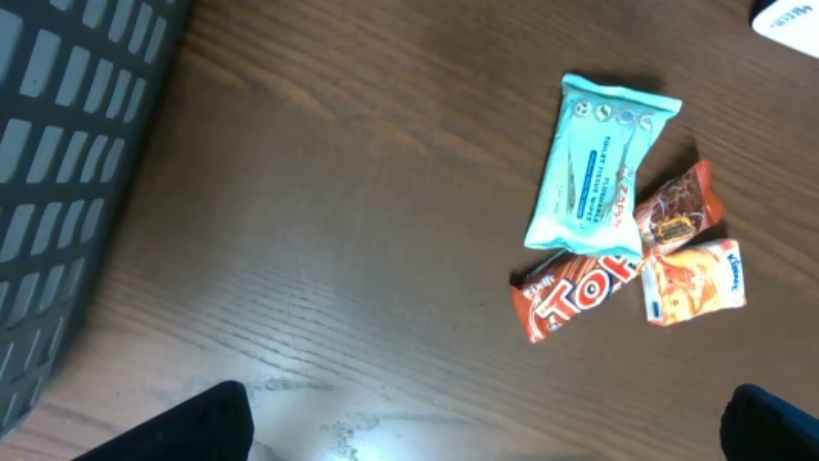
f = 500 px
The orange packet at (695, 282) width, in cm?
About 5.1 cm.
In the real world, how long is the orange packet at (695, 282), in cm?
About 7.6 cm.
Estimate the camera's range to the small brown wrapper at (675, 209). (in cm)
About 36.6 cm.
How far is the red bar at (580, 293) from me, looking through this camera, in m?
About 0.363 m.
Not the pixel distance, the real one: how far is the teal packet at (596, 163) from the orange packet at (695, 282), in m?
About 0.120 m.
